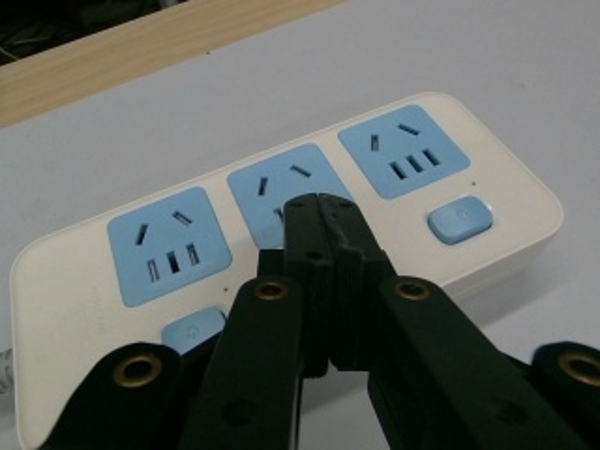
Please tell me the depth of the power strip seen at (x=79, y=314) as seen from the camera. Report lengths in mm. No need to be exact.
Its depth is about 115 millimetres.
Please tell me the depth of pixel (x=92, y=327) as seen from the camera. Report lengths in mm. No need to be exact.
Its depth is about 113 millimetres.
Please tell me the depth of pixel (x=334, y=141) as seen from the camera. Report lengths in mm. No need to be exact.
Its depth is about 144 millimetres.
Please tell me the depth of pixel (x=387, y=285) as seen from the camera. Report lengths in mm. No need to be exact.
Its depth is about 75 millimetres.
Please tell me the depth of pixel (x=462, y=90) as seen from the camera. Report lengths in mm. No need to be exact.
Its depth is about 195 millimetres.
